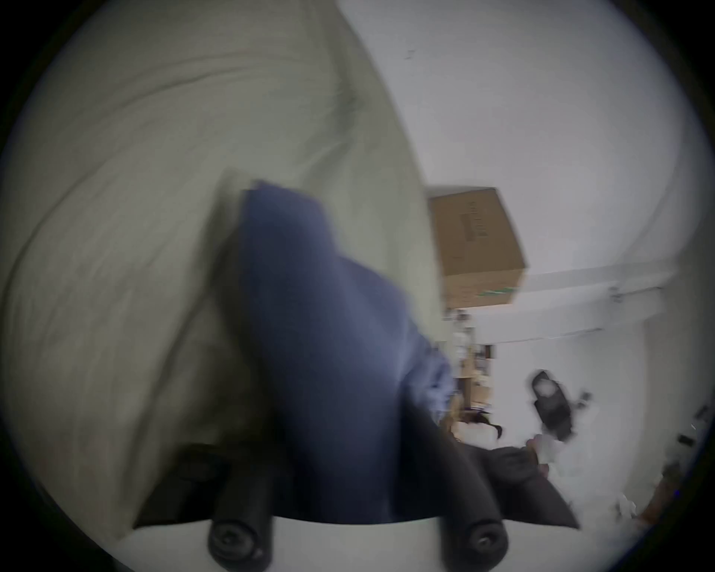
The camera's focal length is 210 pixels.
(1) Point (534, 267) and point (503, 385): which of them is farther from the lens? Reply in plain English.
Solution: Ranking point (534, 267) and point (503, 385) by depth, the farther comes out as point (503, 385).
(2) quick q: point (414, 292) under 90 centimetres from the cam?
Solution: yes
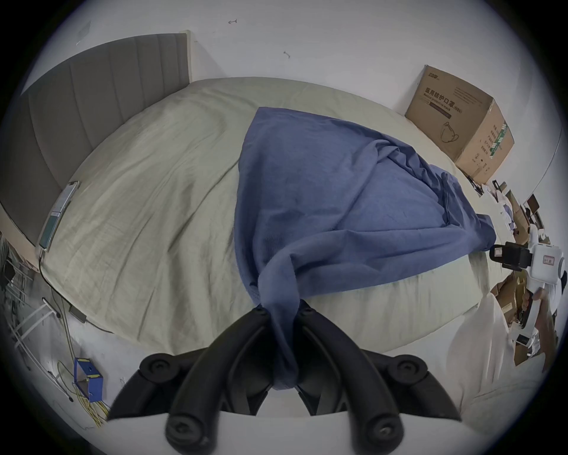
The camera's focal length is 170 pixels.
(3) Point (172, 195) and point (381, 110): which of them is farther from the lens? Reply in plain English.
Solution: Ranking point (172, 195) and point (381, 110) by depth, the farther comes out as point (381, 110).
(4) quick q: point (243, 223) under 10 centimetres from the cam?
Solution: no
